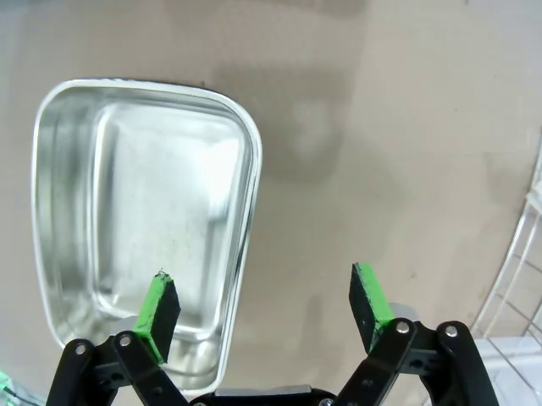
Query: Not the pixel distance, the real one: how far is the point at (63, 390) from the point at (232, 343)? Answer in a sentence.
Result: The distance separating the point at (63, 390) and the point at (232, 343) is roughly 175 millimetres.
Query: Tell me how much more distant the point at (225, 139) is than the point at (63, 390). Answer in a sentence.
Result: The range offset of the point at (225, 139) beyond the point at (63, 390) is 123 millimetres.
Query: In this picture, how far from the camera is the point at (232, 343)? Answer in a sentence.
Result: The point at (232, 343) sits 227 millimetres from the camera.
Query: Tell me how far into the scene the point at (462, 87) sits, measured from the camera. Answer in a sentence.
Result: The distance between the lens and the point at (462, 87) is 172 millimetres.
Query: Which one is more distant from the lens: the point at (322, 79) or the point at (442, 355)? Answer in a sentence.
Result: Of the point at (322, 79) and the point at (442, 355), the more remote from the camera is the point at (322, 79).
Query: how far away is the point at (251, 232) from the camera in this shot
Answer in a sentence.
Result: The camera depth at the point at (251, 232) is 201 millimetres.
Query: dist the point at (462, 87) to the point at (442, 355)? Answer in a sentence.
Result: A straight line from the point at (462, 87) to the point at (442, 355) would be 178 millimetres long.
